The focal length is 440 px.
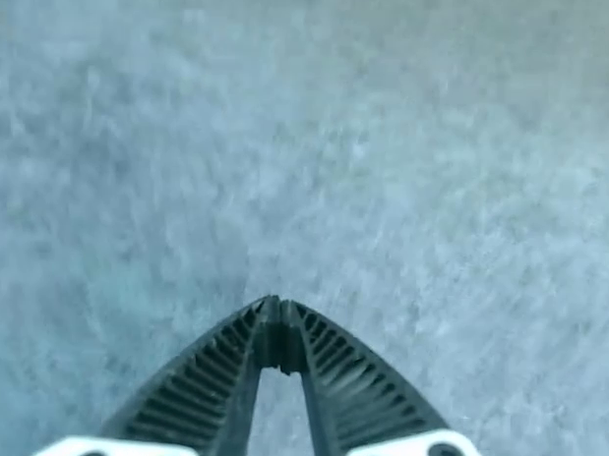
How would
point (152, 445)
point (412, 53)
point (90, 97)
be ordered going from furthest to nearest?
point (412, 53) → point (90, 97) → point (152, 445)

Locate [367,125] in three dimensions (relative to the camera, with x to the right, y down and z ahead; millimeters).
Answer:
(28, -45, 194)

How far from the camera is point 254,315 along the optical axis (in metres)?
0.116

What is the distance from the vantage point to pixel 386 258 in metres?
0.171

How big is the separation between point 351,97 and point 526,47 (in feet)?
0.332

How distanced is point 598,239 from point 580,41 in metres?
0.113

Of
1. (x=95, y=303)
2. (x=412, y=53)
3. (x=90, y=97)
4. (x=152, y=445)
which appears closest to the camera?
(x=152, y=445)

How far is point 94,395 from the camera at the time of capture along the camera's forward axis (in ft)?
0.466

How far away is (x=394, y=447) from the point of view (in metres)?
0.075

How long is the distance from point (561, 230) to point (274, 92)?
0.136m

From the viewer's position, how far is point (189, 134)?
0.590 feet

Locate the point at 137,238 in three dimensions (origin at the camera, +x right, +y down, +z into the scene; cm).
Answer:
(-6.0, 0.4, 16.2)

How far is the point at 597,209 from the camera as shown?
0.193m

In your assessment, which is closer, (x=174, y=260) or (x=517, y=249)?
(x=174, y=260)

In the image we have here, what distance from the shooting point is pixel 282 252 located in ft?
0.548

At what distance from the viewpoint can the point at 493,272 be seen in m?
0.175

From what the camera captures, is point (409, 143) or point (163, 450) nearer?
point (163, 450)

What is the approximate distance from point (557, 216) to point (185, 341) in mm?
160

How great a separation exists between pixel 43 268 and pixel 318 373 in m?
0.109

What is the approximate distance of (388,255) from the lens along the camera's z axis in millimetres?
172

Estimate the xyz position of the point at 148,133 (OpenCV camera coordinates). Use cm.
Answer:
(-6.1, -3.7, 17.7)

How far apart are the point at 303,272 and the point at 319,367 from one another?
6.9 centimetres
